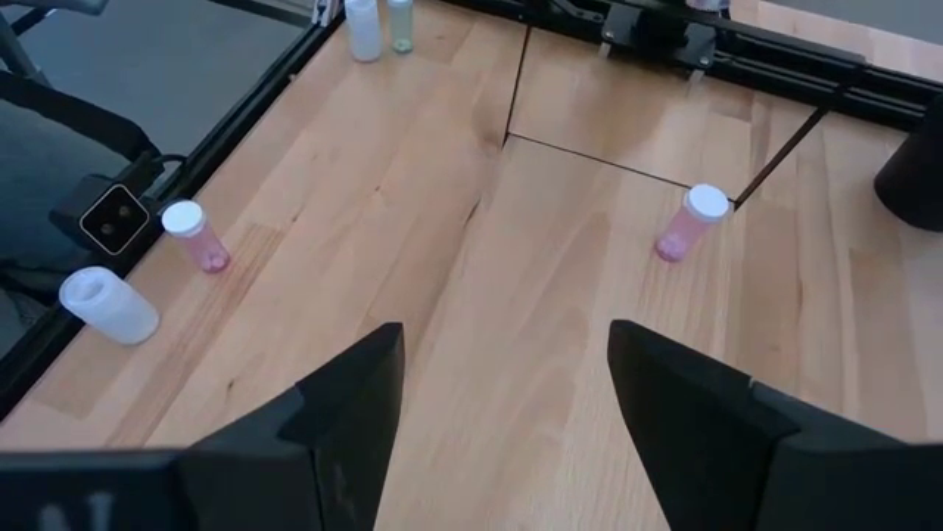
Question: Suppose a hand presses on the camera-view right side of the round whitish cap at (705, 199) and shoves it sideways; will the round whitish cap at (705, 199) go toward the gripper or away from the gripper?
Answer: toward the gripper

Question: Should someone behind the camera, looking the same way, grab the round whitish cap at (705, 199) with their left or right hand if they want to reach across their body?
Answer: left

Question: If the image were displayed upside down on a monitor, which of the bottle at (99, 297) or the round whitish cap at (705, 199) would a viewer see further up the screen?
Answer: the bottle

